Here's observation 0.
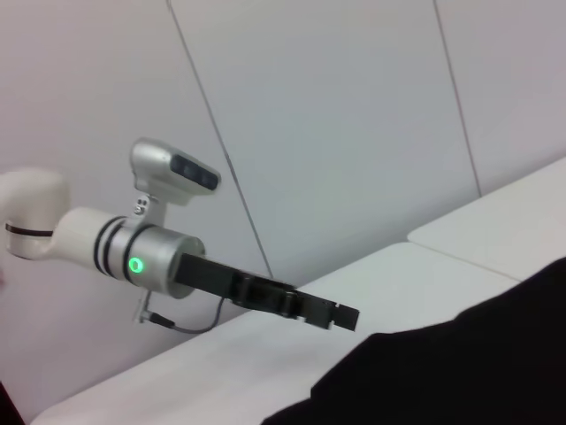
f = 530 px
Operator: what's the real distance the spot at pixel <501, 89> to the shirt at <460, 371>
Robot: about 581 mm
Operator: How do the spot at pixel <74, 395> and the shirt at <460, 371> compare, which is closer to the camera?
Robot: the shirt at <460, 371>
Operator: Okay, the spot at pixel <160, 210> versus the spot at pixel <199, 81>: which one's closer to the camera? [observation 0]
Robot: the spot at pixel <160, 210>
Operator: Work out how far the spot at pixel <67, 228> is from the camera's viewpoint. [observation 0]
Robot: about 513 mm
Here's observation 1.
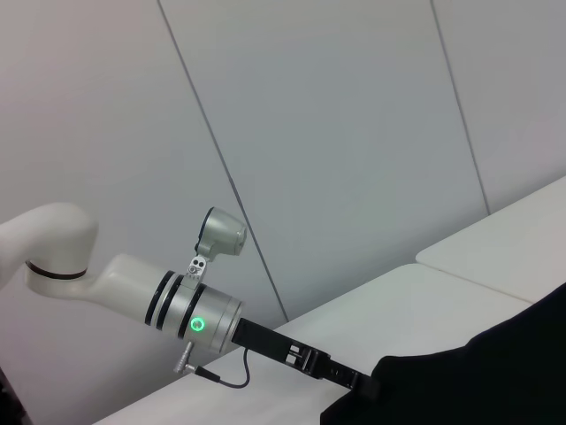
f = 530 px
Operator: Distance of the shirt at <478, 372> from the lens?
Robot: about 539 mm
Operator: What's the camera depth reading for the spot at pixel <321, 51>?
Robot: about 819 mm
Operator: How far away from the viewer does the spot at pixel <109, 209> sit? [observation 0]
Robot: about 808 mm
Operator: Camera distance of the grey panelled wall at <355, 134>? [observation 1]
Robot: about 862 mm
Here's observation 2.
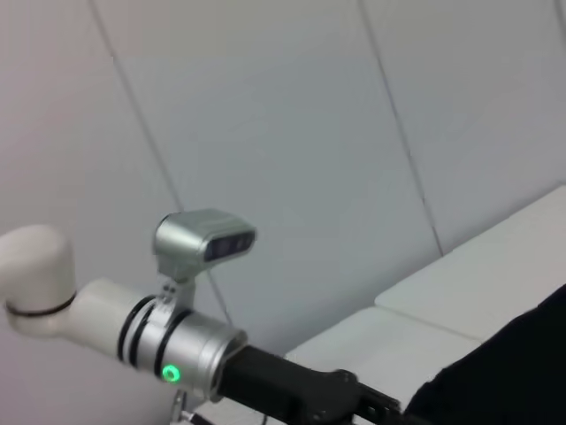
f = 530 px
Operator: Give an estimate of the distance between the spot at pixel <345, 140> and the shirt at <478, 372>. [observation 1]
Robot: about 435 mm
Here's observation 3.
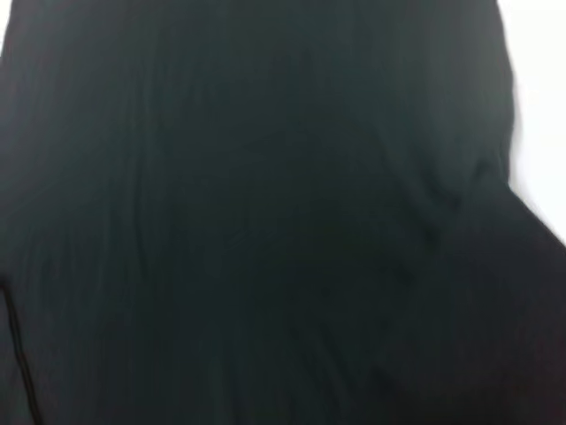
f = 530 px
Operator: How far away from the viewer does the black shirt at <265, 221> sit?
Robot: about 308 mm
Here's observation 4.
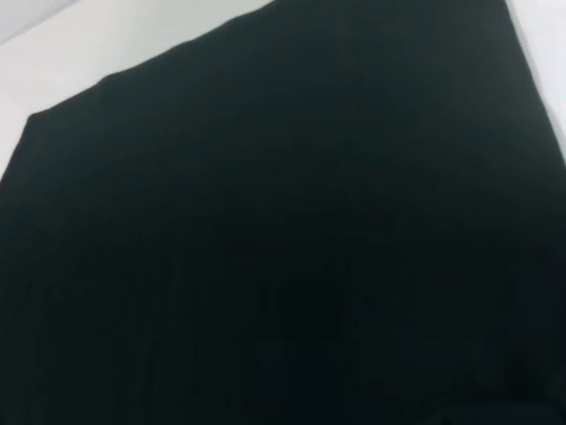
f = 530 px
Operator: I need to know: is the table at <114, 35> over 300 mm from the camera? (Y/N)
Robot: Y
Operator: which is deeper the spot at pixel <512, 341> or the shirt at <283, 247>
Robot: the shirt at <283, 247>
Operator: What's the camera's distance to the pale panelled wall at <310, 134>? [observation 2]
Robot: about 882 mm
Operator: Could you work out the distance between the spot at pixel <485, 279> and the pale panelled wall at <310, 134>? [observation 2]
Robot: about 353 mm
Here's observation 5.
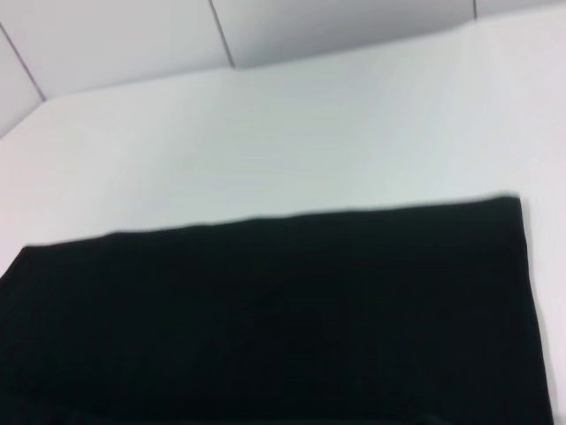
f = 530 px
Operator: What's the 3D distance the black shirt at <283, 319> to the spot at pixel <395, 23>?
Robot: about 518 mm
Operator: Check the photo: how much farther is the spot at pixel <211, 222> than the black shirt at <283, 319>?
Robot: about 135 mm
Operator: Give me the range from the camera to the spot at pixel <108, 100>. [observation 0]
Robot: about 771 mm
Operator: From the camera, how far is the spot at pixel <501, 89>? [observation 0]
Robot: about 924 mm
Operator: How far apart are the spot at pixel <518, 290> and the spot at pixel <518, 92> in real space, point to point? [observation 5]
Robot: about 288 mm
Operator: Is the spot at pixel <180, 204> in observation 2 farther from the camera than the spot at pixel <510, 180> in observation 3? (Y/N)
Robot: Y
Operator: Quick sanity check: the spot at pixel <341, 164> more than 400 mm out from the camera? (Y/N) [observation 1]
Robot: Y
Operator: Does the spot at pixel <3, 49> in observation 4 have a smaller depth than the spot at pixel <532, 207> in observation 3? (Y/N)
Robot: N
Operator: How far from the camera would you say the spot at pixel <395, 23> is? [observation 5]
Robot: about 773 mm
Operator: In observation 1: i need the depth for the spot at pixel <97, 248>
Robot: about 798 mm
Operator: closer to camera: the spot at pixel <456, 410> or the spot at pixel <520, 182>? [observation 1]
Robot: the spot at pixel <456, 410>
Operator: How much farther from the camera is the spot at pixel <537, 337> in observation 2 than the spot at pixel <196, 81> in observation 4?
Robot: 90 mm
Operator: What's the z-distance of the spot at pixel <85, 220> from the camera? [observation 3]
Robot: about 417 mm
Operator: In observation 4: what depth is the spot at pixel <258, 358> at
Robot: about 306 mm
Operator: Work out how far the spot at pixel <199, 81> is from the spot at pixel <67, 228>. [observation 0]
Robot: about 363 mm
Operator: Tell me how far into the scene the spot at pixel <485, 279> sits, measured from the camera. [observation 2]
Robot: about 803 mm
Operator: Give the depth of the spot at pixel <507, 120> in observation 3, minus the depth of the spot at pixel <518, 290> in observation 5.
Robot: -142 mm
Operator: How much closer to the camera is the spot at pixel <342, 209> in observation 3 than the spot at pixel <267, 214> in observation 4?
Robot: 92 mm
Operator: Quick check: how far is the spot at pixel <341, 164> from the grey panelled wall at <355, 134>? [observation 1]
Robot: about 53 mm
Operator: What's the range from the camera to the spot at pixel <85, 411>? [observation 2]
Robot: about 814 mm
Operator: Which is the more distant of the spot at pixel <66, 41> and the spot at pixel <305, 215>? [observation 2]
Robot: the spot at pixel <305, 215>
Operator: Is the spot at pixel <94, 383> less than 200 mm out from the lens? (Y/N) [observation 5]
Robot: N
